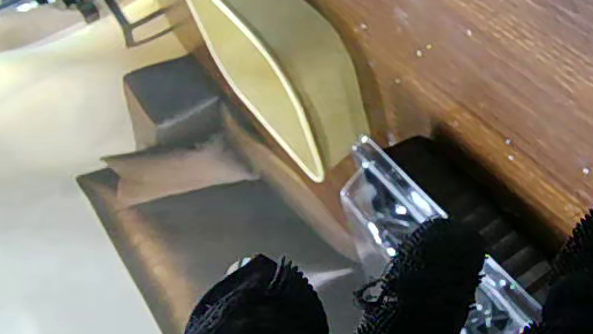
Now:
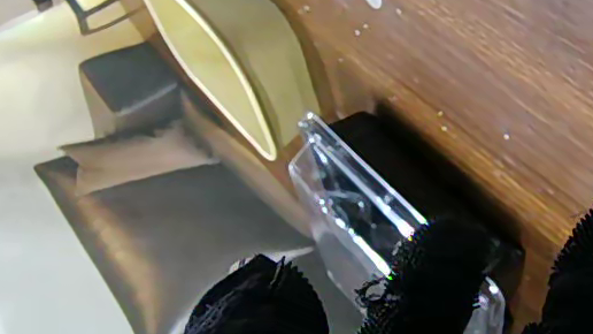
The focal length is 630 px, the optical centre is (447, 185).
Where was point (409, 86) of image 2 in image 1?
[473, 112]
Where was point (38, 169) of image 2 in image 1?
[80, 181]
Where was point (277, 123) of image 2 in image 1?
[326, 144]
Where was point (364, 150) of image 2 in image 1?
[418, 175]
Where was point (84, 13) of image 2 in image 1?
[130, 25]
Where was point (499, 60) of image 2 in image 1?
[585, 88]
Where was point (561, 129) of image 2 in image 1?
out of view
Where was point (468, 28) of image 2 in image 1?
[550, 52]
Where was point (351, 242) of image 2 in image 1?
hidden
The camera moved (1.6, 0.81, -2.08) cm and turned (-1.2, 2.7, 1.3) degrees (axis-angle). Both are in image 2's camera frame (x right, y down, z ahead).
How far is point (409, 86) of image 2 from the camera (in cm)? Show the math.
Same point in image 1: (473, 112)
Lens distortion: small
Corrected for the turn = (473, 112) rotated by (1.2, -2.7, -1.3) degrees = (442, 98)
Shift in x = 442 - 409 = 33 px
Pixels from centre = 442 - 447 = -5 px
Depth = (focal length * move right - pixels from centre * move ahead) / shift = (630 * 1.6 - (-5) * (-2.08)) / 33 = (1008 - 10.4) / 33 = 997.6 / 33 = 30.2 cm
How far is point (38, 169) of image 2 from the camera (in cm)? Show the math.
Same point in image 1: (80, 181)
Lens distortion: small
Corrected for the turn = (80, 181) rotated by (1.2, -2.7, -1.3) degrees = (39, 176)
Shift in y = 176 - 169 = 7 px, too small to triangulate
Depth ≈ 77.7 cm
